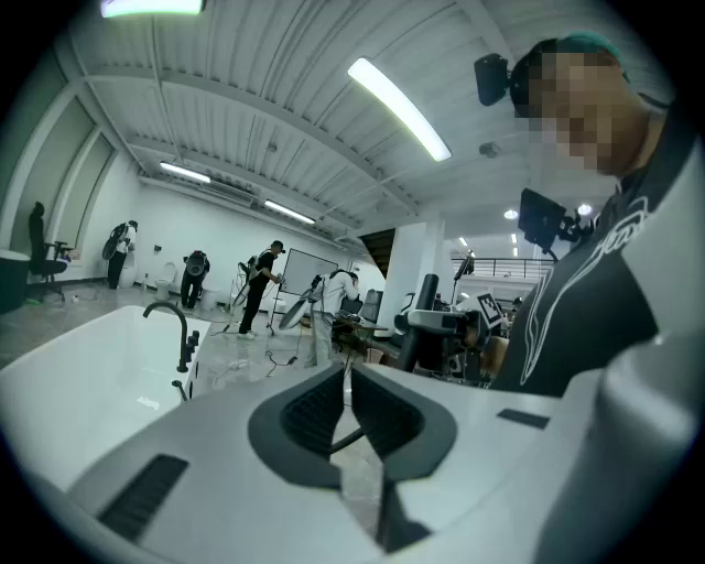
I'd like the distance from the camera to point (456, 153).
1411 millimetres
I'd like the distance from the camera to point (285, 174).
2558 millimetres
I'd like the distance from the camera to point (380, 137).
1524 millimetres
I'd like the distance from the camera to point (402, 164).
1878 millimetres
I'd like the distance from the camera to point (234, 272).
3684 millimetres
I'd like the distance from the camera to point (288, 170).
2421 millimetres
